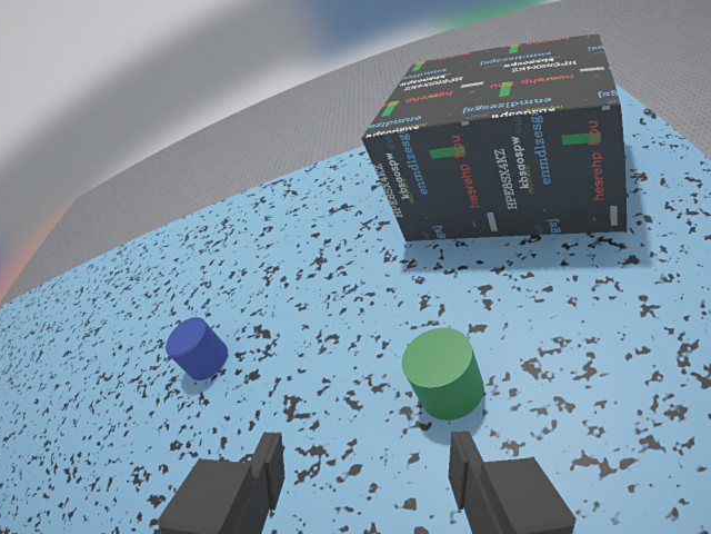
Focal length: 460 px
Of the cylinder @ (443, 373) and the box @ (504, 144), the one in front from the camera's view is the cylinder.
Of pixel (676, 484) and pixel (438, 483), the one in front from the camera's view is pixel (676, 484).
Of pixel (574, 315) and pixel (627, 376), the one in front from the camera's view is pixel (627, 376).
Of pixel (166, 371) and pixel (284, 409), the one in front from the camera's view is pixel (284, 409).
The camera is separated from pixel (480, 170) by 11.1 inches.
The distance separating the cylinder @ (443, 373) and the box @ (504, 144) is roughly 5.7 inches.
